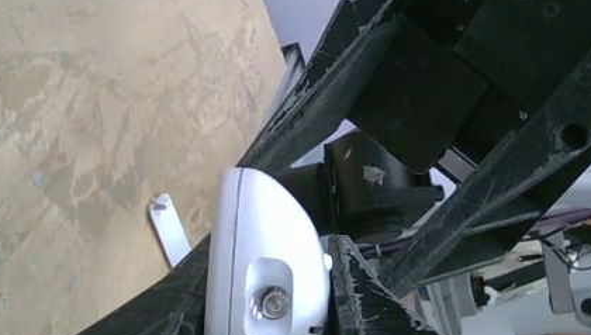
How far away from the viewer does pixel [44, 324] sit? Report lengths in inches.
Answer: 10.7 in.
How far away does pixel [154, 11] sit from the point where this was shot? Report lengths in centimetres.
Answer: 42.7 cm.
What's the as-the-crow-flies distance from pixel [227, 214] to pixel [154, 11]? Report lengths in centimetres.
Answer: 36.1 cm.
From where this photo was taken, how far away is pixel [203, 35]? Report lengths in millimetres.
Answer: 498 mm.
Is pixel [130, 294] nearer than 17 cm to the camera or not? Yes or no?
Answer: No.
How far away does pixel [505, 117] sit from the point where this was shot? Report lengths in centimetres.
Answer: 21.7 cm.
